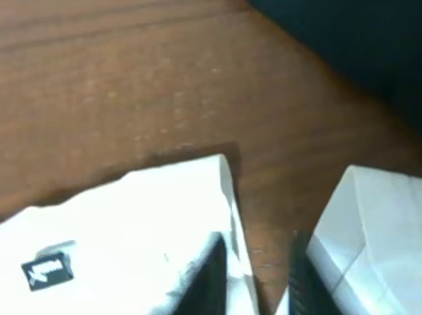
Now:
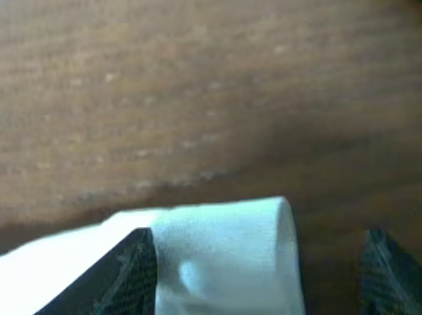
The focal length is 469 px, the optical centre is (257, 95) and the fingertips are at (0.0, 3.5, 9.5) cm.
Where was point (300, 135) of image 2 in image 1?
[230, 120]
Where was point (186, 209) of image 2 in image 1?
[168, 166]
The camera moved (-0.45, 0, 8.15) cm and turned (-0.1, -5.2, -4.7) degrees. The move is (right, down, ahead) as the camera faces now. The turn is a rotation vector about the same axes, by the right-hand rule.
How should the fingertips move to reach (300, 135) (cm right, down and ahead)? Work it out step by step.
Same point in image 1: (230, 120)
Lens distortion: small
Without the rotation = (230, 120) rotated by (0.1, 5.2, 4.7) degrees = (271, 119)
Disparity in x = 271 - 300 = -29 px
Pixels from centre = 271 - 257 = 14 px
Depth = (focal length * move right - pixels from centre * move ahead) / disparity = (469 * (-0.45) - 14 * 8.15) / (-29) = (-211.05 - 114.1) / (-29) = -325.15 / (-29) = 11.2 cm
Right of the camera = (x - centre x) * depth / focal length = (300 - 257) * 11.2 / 469 = 1.0 cm
Down from the camera = (y - centre y) * depth / focal length = (135 - 95) * 11.2 / 469 = 1.0 cm
Offset = (right, down, depth) - fingertips = (1.0, 1.0, 11.2) - (0.0, 3.5, 9.5) = (1.0, -2.5, 1.7) cm
Would the fingertips close on that exact spot? no
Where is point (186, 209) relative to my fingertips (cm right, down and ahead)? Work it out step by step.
Same point in image 1: (168, 166)
Lens distortion: small
Without the rotation = (168, 166) rotated by (0.1, 5.2, 4.7) degrees = (206, 159)
Disparity in y = 159 - 209 = -50 px
Pixels from centre = 159 - 95 = 64 px
Depth = (focal length * move down - pixels from centre * move ahead) / disparity = (469 * 0 - 64 * 8.15) / (-50) = (0 - 521.6) / (-50) = -521.6 / (-50) = 10.4 cm
Right of the camera = (x - centre x) * depth / focal length = (186 - 257) * 10.4 / 469 = -1.6 cm
Down from the camera = (y - centre y) * depth / focal length = (209 - 95) * 10.4 / 469 = 2.5 cm
Offset = (right, down, depth) - fingertips = (-1.6, 2.5, 10.4) - (0.0, 3.5, 9.5) = (-1.6, -1.0, 0.9) cm
Would the fingertips close on that exact spot? maybe
